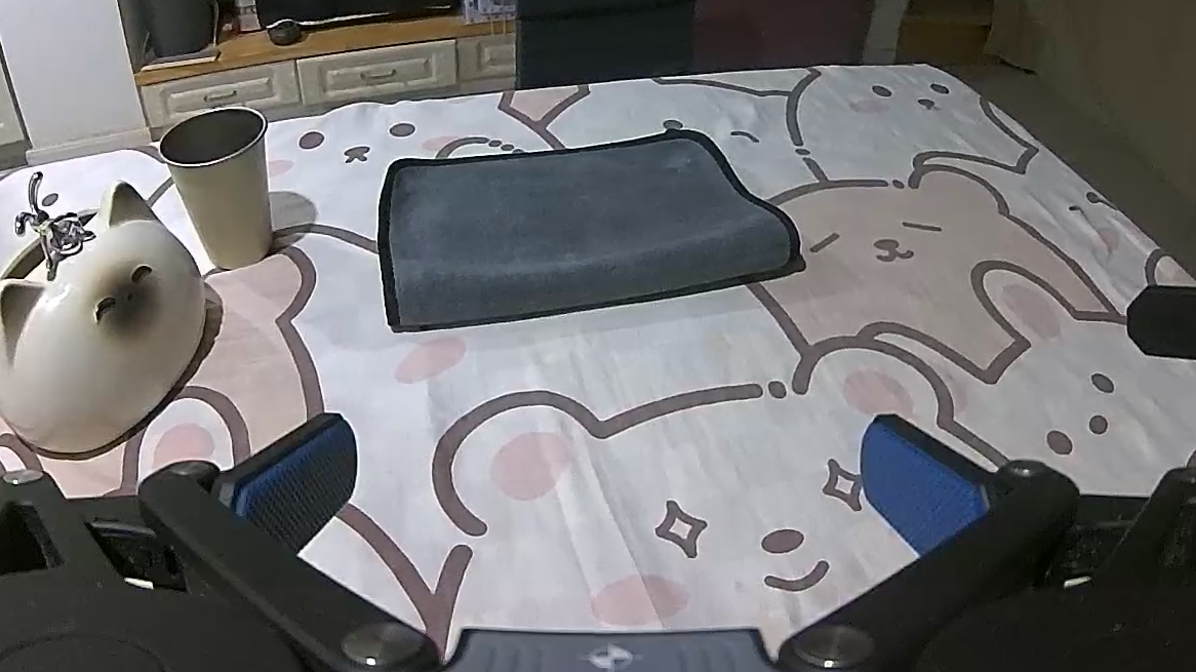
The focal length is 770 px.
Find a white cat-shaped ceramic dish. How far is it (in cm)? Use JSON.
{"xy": [83, 353], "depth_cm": 36.6}
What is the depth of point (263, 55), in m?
2.04
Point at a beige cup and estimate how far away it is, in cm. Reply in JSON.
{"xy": [226, 223], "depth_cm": 51.2}
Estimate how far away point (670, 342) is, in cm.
50.6
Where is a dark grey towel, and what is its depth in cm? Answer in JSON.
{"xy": [641, 219], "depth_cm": 59.5}
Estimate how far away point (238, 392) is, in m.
0.44
